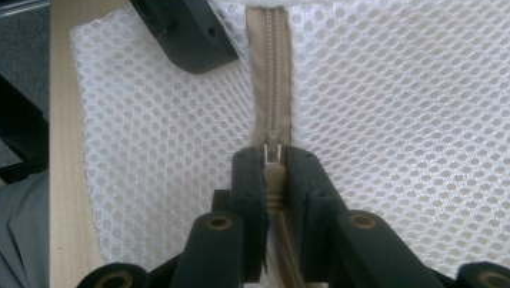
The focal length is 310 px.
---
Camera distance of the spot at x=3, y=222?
189 millimetres
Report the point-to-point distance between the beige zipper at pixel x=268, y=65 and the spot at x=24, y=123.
317 millimetres
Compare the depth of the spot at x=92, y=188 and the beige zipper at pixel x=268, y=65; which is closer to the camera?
the beige zipper at pixel x=268, y=65
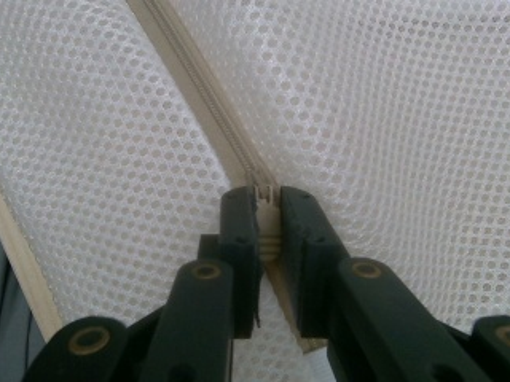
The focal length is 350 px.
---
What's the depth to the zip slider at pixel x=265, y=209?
95 millimetres
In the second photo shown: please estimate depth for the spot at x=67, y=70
100 millimetres
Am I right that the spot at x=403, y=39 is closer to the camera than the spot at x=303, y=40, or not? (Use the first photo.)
no
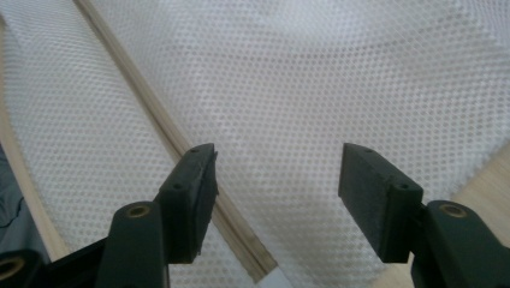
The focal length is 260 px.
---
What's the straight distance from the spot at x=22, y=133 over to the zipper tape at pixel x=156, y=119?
88 millimetres
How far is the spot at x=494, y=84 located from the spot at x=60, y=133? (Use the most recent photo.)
286 millimetres
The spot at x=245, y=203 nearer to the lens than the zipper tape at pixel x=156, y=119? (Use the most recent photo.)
yes
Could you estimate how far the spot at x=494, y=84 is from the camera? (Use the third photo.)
170 millimetres
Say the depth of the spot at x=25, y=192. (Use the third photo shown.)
157 millimetres
